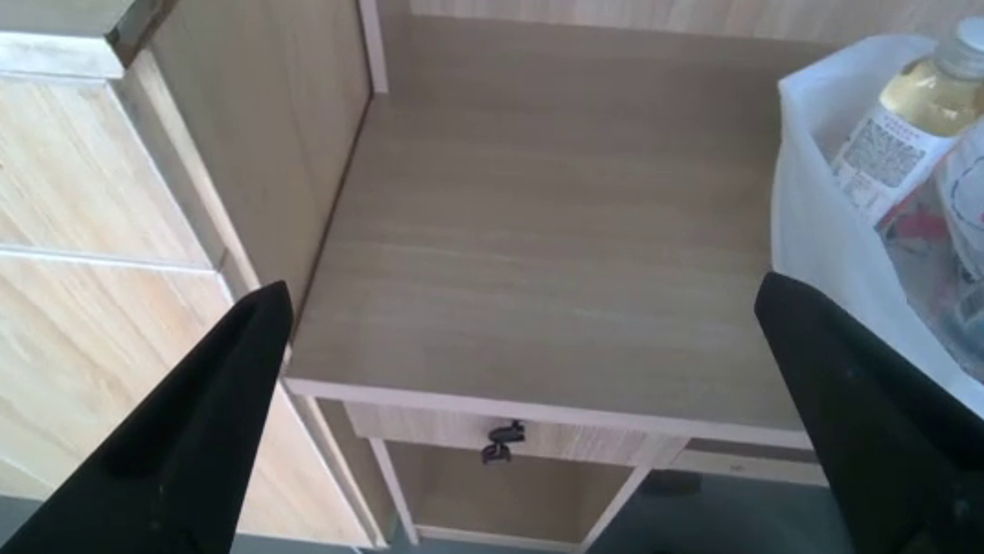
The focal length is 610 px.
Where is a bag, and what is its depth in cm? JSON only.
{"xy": [826, 245], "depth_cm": 39.8}
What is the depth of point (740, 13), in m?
0.649
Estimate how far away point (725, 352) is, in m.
0.458
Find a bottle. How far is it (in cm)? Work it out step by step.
Position in the image: (937, 98)
Endpoints: (890, 81), (955, 138)
Apparent span = sqrt((955 - 890)^2 + (138 - 81)^2) = 86 px
Real span ≈ 5.7 cm
Distance from the camera = focal length * real span / apparent span = 610 * 5.7 / 86 = 40.4 cm
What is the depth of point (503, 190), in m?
0.541
